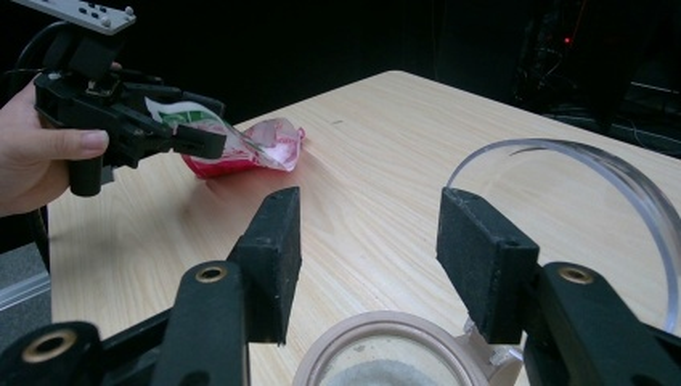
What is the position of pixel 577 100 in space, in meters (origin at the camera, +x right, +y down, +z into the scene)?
(1.170, -0.453, 1.705)

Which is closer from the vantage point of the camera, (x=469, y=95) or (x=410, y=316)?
(x=410, y=316)

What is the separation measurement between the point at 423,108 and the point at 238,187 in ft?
0.999

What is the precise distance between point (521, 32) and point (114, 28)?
1502 mm

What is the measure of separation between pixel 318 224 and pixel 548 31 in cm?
187.2

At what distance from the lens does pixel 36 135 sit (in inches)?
9.75

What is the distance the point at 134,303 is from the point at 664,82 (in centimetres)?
227.3

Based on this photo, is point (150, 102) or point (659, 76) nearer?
point (150, 102)

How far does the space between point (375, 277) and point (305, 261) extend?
64 millimetres

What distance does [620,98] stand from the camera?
1322 millimetres

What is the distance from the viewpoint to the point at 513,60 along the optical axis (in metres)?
1.422

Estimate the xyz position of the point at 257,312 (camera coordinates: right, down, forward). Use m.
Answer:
(-0.017, 0.025, 0.073)

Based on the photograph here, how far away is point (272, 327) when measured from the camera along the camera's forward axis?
74mm

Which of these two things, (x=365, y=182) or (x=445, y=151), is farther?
(x=445, y=151)

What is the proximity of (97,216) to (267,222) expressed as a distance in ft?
1.352

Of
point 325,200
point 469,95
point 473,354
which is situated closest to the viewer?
point 473,354

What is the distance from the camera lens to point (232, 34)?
3.528ft

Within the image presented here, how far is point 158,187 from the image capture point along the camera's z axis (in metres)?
0.433

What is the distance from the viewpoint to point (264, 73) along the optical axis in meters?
1.207

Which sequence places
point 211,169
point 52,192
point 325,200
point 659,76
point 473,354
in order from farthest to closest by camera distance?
point 659,76 > point 211,169 > point 325,200 > point 52,192 > point 473,354

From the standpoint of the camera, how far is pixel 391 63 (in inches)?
61.18

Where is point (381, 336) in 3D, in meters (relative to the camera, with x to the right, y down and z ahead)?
(0.019, 0.067, 0.161)

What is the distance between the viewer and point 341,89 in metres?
0.629
